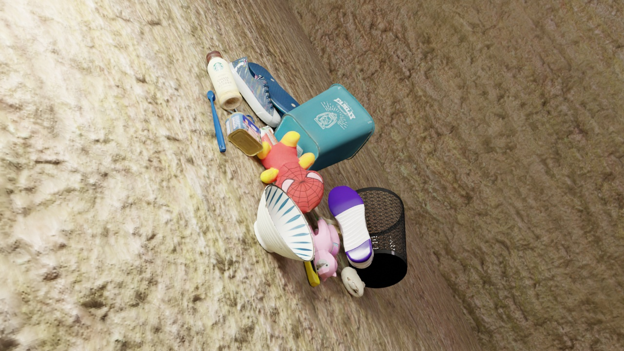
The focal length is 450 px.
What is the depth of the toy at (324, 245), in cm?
112.3
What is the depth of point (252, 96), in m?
1.259
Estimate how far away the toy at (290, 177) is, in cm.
111.0
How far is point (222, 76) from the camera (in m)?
1.100
